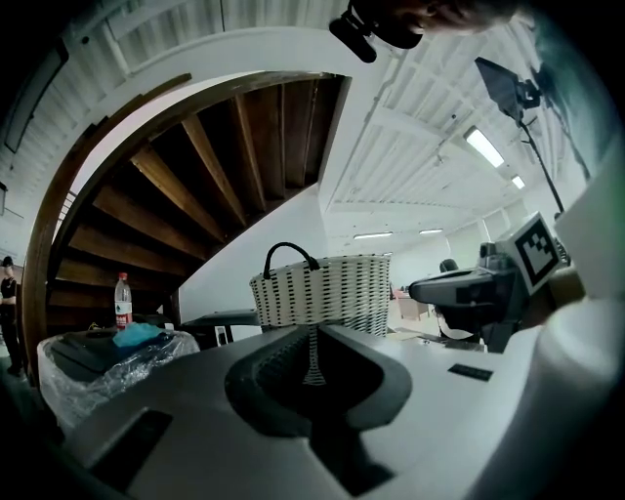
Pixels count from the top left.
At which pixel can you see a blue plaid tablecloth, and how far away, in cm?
I can't find the blue plaid tablecloth in this picture.
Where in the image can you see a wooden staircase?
x=194, y=186
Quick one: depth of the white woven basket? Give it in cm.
around 29.9 cm
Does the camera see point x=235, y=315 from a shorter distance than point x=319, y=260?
no
